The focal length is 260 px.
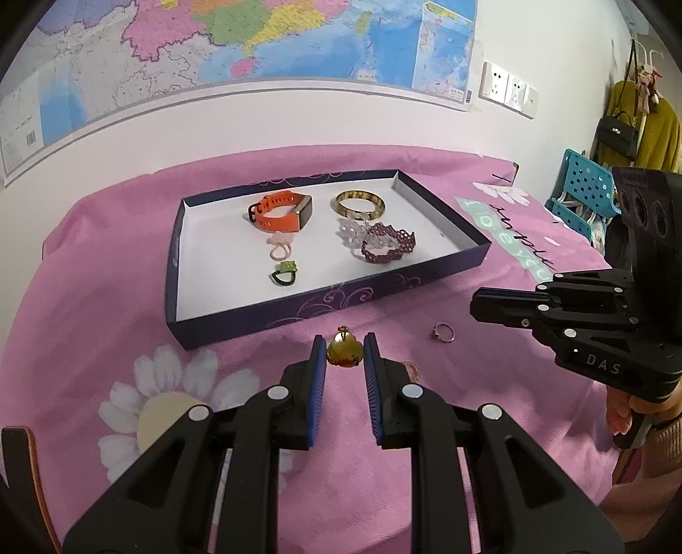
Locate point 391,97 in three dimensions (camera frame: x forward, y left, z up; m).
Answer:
(0.365, -0.082, 0.300)

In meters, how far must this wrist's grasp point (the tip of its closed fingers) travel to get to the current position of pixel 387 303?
0.09

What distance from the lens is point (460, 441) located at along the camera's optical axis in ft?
0.21

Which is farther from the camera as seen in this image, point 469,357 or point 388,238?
point 388,238

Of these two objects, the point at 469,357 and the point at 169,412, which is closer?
the point at 169,412

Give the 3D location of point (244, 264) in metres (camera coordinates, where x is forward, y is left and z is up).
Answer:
(0.227, 0.089, 0.009)

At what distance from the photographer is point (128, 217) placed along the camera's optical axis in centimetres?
28.4

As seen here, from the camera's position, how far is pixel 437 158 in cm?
45.9

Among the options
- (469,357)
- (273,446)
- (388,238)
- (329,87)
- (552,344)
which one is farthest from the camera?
(329,87)

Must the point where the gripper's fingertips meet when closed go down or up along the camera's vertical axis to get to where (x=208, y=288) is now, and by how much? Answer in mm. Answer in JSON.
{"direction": "up", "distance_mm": 24}

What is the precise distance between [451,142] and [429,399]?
54.3 cm

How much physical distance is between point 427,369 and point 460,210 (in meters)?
0.26

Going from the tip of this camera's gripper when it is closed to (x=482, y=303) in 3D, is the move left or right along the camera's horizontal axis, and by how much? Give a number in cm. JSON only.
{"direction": "right", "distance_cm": 8.8}

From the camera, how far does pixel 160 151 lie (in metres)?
0.28

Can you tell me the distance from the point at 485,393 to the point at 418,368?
0.06m

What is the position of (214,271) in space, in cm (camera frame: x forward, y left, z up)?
(21.7, 11.6, 0.3)

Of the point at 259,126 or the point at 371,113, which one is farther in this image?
the point at 371,113

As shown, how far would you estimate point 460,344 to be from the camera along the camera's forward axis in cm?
18.7

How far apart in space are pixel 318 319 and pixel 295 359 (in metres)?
0.04

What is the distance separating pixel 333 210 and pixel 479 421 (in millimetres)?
278

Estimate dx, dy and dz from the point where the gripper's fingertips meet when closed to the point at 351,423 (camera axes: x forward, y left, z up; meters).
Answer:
(0.009, -0.005, -0.054)

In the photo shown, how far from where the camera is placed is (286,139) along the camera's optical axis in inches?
14.13

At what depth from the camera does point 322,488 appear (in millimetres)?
107

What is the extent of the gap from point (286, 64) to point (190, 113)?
0.15 meters

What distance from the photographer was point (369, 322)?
198 mm

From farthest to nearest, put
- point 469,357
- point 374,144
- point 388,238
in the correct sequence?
point 374,144 > point 388,238 > point 469,357

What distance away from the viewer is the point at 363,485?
111 millimetres
